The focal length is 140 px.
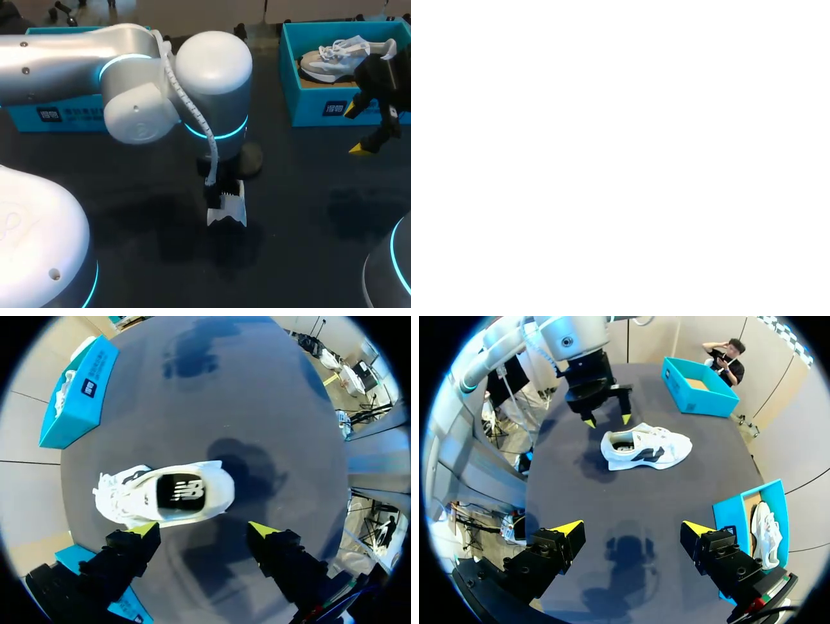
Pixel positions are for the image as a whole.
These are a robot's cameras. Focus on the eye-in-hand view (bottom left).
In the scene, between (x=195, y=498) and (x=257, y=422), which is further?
(x=257, y=422)

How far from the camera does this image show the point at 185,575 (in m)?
0.25

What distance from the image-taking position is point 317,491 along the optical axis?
0.689 feet

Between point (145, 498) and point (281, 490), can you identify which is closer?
point (145, 498)

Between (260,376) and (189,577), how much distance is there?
485 mm

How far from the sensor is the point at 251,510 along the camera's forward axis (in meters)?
0.23

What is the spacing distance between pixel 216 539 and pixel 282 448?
0.21 metres

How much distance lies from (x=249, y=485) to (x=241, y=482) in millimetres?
14

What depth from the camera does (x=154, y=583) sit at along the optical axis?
260mm

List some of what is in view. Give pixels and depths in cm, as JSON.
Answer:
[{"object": "white shoe", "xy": [173, 496], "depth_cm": 21.0}]

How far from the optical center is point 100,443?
11.22 inches

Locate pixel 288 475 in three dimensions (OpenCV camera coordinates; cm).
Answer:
(16.0, 0.5, 22.1)

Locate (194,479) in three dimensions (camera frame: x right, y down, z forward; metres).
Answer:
(-0.015, 0.010, 0.204)

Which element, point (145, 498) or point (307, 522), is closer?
point (145, 498)

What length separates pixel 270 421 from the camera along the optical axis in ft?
0.74

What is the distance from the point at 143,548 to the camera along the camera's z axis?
66 mm

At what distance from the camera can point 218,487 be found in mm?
139

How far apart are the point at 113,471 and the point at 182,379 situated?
0.27m
